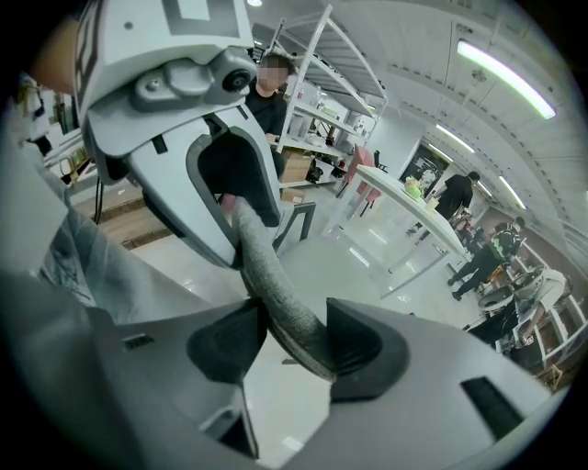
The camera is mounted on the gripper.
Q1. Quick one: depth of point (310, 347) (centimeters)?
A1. 7.5 centimetres

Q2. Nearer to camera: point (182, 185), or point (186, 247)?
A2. Point (182, 185)

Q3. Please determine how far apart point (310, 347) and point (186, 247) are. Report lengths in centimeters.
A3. 113.8 centimetres

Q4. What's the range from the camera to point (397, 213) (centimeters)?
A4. 277.3 centimetres

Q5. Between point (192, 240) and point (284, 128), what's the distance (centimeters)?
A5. 132.0 centimetres

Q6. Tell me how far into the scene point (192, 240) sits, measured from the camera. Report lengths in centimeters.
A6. 6.6 centimetres

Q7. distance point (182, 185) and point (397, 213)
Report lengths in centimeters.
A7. 364.1 centimetres

